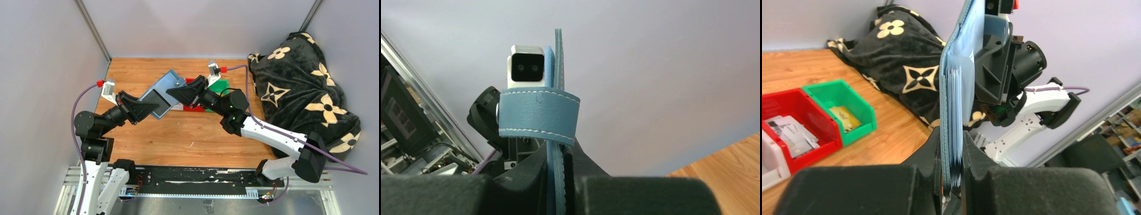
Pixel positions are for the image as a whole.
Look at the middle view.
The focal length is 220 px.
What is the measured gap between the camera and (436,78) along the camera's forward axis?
2.231 feet

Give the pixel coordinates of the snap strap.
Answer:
[538, 113]

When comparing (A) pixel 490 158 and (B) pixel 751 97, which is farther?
(B) pixel 751 97

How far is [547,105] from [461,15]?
2.162 feet

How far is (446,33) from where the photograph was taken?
64.0 centimetres

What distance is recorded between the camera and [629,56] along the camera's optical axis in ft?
2.06

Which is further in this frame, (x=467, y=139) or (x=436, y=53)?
(x=467, y=139)

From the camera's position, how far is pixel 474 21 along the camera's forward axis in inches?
24.65

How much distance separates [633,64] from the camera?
0.64 meters

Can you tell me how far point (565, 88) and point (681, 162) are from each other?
448 millimetres

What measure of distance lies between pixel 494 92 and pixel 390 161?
14.297 feet

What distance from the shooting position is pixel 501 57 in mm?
649

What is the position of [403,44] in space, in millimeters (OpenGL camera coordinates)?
(-495, 185, -656)

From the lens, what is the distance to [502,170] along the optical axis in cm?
34.2

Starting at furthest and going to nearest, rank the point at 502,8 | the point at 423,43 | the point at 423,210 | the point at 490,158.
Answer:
the point at 423,43 → the point at 502,8 → the point at 490,158 → the point at 423,210

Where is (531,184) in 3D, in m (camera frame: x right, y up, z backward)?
(-0.012, -0.024, -0.069)

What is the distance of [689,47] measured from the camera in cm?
61.2

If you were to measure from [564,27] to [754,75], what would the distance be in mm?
555
